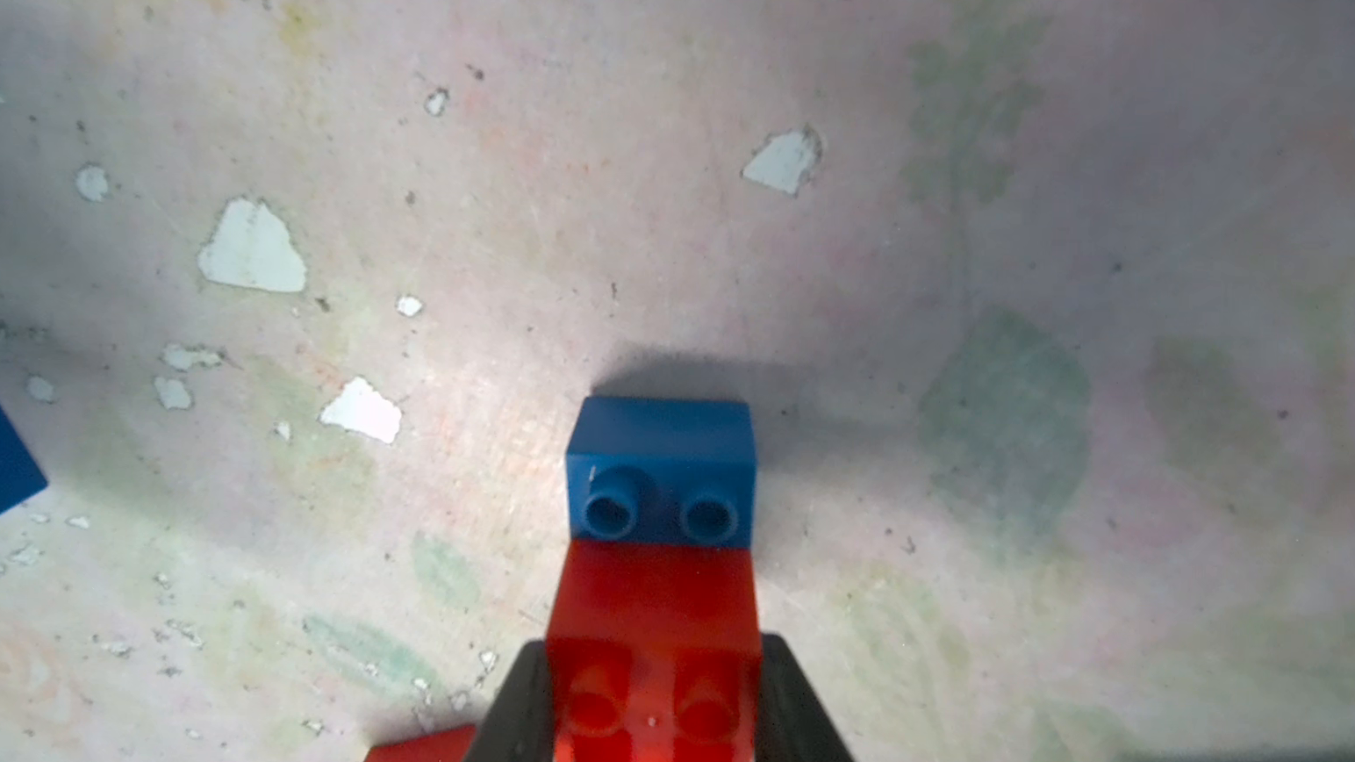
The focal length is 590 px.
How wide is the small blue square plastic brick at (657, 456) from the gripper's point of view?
~31 mm
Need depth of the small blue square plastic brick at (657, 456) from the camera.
~97 mm
